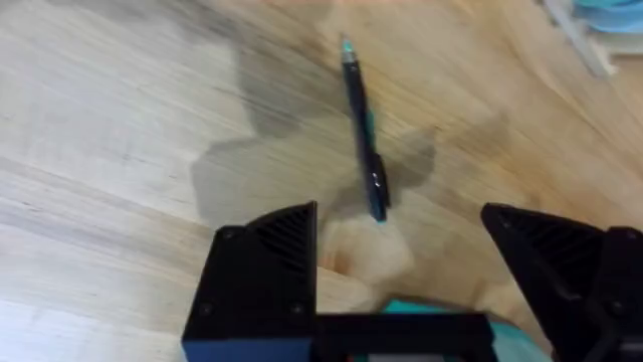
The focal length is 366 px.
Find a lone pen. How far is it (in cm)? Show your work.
Pixel: (362, 131)
Opposite edges: (344, 38), (384, 221)
Size in pixels = √((384 - 344)² + (221 - 38)²) = 187 px
Physical size ≈ 14.4 cm
Distance from the camera = focal length × physical size / size in pixels = 366 × 14.4 / 187 = 28.2 cm
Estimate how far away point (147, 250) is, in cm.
25.4
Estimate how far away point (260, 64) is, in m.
0.240
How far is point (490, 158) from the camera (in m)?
0.328
